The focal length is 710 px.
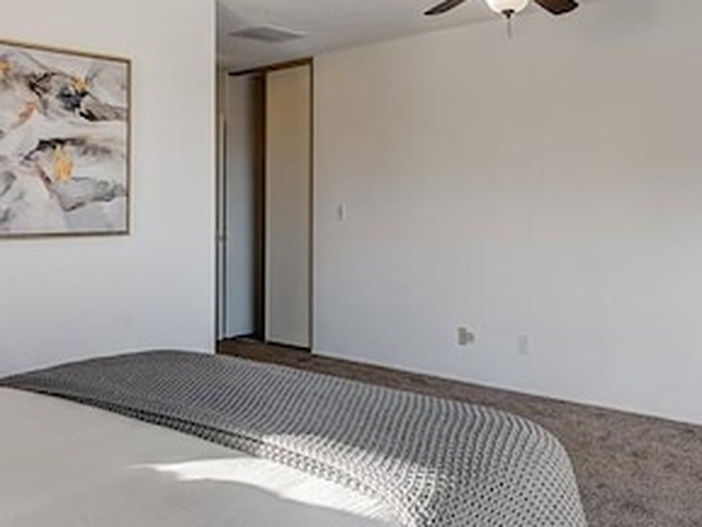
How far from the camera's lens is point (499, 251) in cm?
467

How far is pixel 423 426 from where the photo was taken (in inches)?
67.2

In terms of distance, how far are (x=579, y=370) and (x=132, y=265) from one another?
2657 millimetres

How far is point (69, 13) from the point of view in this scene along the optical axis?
3.83 meters

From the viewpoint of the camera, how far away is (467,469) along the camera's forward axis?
1.44 m

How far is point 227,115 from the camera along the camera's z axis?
6575 mm

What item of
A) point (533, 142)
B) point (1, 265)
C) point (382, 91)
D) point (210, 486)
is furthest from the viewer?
point (382, 91)

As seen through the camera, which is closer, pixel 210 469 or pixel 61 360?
pixel 210 469

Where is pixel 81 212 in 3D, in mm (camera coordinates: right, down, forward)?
(-1334, -268, 3907)

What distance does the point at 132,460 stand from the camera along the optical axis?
1690mm

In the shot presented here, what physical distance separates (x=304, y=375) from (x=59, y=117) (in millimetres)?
2301

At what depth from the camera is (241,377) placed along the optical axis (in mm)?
2201

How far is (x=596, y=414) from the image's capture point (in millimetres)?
4040

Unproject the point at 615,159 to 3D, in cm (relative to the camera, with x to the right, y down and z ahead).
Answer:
(158, -62, 402)

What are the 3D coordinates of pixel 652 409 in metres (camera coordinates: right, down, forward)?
(1.75, 0.85, 3.94)

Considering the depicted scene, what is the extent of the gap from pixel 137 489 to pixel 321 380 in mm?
745

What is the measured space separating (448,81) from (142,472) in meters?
3.85

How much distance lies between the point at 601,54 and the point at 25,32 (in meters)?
3.06

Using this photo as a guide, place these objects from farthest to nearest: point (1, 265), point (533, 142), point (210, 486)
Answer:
point (533, 142), point (1, 265), point (210, 486)

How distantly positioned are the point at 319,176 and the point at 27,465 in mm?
4328

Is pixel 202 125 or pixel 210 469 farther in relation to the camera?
pixel 202 125

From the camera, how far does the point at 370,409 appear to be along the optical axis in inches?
73.5

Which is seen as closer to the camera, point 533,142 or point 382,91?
point 533,142
